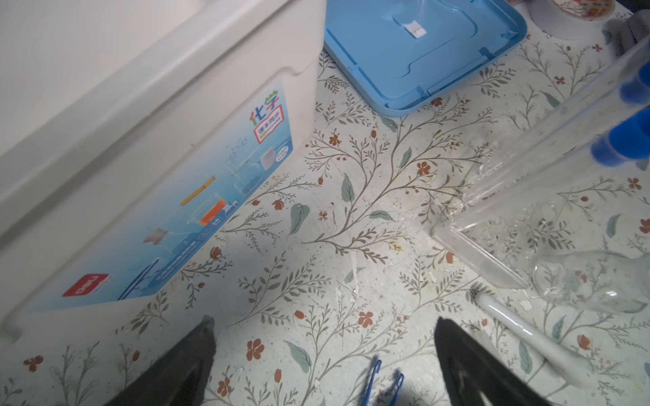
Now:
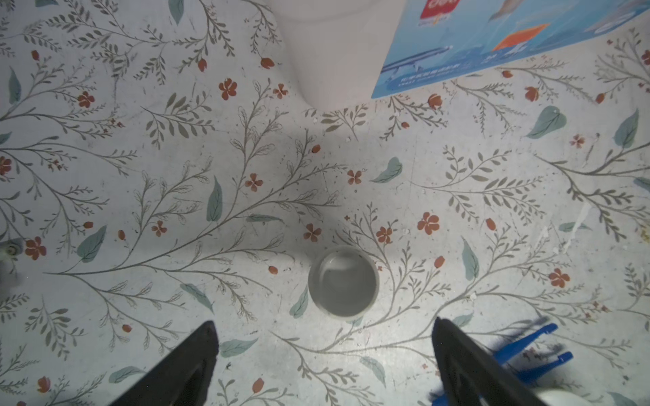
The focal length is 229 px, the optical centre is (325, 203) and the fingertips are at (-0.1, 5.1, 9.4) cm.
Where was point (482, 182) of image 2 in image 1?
[278, 287]
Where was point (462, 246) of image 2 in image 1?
[288, 348]
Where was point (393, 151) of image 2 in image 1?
[201, 312]
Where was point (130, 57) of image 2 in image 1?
out of view
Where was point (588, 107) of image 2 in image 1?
[317, 190]
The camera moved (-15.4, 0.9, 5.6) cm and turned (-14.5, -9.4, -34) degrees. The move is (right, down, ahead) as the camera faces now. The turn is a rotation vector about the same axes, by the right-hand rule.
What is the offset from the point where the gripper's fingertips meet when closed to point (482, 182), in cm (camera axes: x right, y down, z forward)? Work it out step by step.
Same point in image 1: (278, 287)
Lens distortion: small
Without the rotation = (278, 287) rotated by (14.5, 9.4, 34) degrees = (296, 201)
Shift in x = 296 - 482 = -186 px
Pixels from centre = 296 - 325 = -29 px
Depth = (focal length * move right - pixels from centre * move ahead) / shift = (229 * (-15.4) - (-29) * 5.6) / (-186) = (-3526.6 - (-162.4)) / (-186) = -3364.2 / (-186) = 18.1 cm
Right of the camera ≈ 12.5 cm
Down from the camera ≈ -1.5 cm
Offset = (right, down, depth) - fingertips = (12.5, -1.5, 18.1) - (-0.1, 5.1, 9.4) = (12.6, -6.6, 8.7) cm
Between the fingers? no
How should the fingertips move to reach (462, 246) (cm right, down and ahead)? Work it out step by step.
Same point in image 1: (288, 348)
Lens distortion: small
Without the rotation = (288, 348) rotated by (14.5, 9.4, 34) degrees = (276, 248)
Shift in x = 276 - 462 = -186 px
Pixels from centre = 276 - 325 = -49 px
Depth = (focal length * move right - pixels from centre * move ahead) / shift = (229 * (-15.4) - (-49) * 5.6) / (-186) = (-3526.6 - (-274.4)) / (-186) = -3252.2 / (-186) = 17.5 cm
Right of the camera ≈ 10.5 cm
Down from the camera ≈ 3.1 cm
Offset = (right, down, depth) - fingertips = (10.5, 3.1, 17.5) - (-0.1, 5.1, 9.4) = (10.6, -2.0, 8.1) cm
Between the fingers? no
